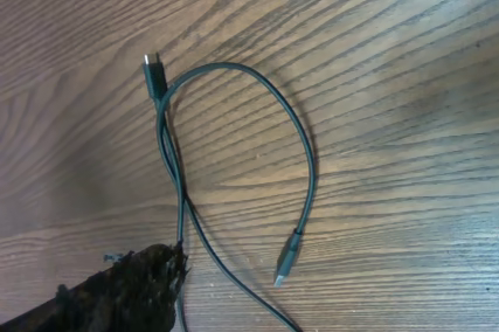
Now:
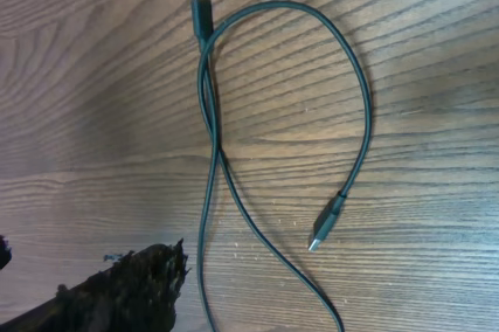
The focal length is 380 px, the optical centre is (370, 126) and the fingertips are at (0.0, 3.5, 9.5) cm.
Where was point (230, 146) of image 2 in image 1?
[195, 194]
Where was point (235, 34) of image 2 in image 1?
[187, 92]
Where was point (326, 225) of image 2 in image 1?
[287, 261]
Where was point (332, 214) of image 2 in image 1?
[290, 251]
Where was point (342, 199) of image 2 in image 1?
[299, 235]
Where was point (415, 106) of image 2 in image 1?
[351, 146]
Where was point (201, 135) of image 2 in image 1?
[168, 185]
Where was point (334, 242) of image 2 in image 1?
[299, 276]
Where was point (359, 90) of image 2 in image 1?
[298, 136]
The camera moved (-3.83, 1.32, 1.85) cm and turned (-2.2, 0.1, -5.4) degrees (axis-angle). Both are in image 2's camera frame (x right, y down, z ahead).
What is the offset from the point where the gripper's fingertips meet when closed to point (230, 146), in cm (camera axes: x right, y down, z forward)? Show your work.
Same point in image 1: (195, 194)
Lens distortion: small
With the camera's turn undone = (195, 194) rotated by (2.2, -0.1, 5.4) degrees = (190, 162)
Shift in x = 190 - 230 = -40 px
Pixels from centre = 190 - 370 = -180 px
Depth = (focal length * move right - pixels from centre * move ahead) / shift = (380 * (-3.83) - (-180) * 1.85) / (-40) = (-1455.4 - (-333)) / (-40) = -1122.4 / (-40) = 28.1 cm
Right of the camera = (x - centre x) * depth / focal length = (230 - 370) * 28.1 / 380 = -10.4 cm
Down from the camera = (y - centre y) * depth / focal length = (146 - 126) * 28.1 / 380 = 1.5 cm
From the fingertips = (right, down, depth) - fingertips = (-10.4, 1.5, 28.1) - (0.0, 3.5, 9.5) = (-10.4, -2.0, 18.6) cm
Would the fingertips close on that exact spot? no
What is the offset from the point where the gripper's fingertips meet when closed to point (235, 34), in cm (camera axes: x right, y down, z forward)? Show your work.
Same point in image 1: (187, 92)
Lens distortion: small
With the camera's turn undone = (187, 92) rotated by (2.2, -0.1, 5.4) degrees = (190, 60)
Shift in x = 190 - 235 = -45 px
Pixels from centre = 190 - 370 = -180 px
Depth = (focal length * move right - pixels from centre * move ahead) / shift = (380 * (-3.83) - (-180) * 1.85) / (-45) = (-1455.4 - (-333)) / (-45) = -1122.4 / (-45) = 24.9 cm
Right of the camera = (x - centre x) * depth / focal length = (235 - 370) * 24.9 / 380 = -8.8 cm
Down from the camera = (y - centre y) * depth / focal length = (34 - 126) * 24.9 / 380 = -6.0 cm
From the fingertips = (right, down, depth) - fingertips = (-8.8, -6.0, 24.9) - (0.0, 3.5, 9.5) = (-8.8, -9.5, 15.4) cm
Would the fingertips close on that exact spot? no
